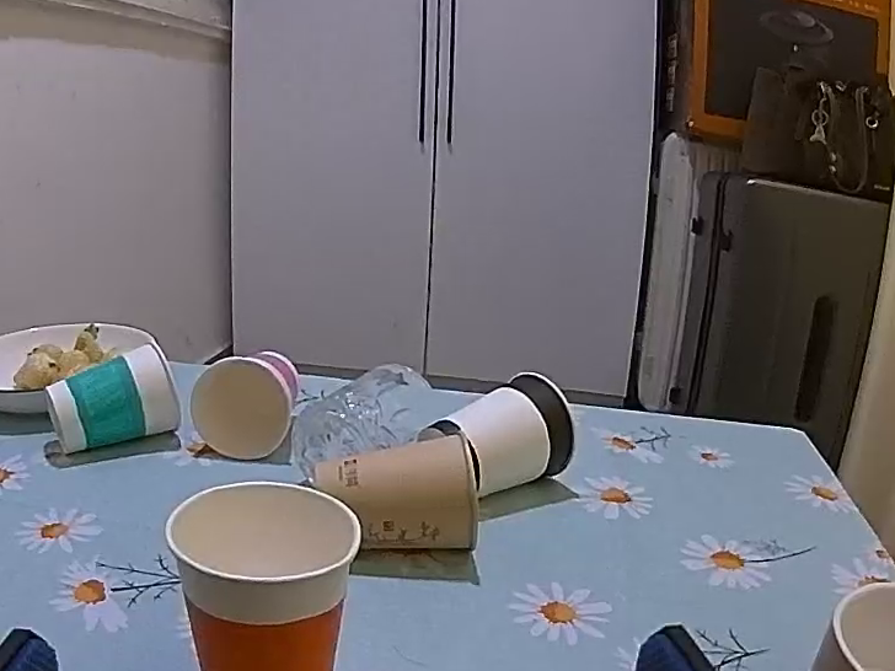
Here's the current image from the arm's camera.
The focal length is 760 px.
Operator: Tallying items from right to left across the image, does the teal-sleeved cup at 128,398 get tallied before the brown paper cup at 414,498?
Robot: no
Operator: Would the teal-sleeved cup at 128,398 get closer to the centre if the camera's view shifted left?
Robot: yes
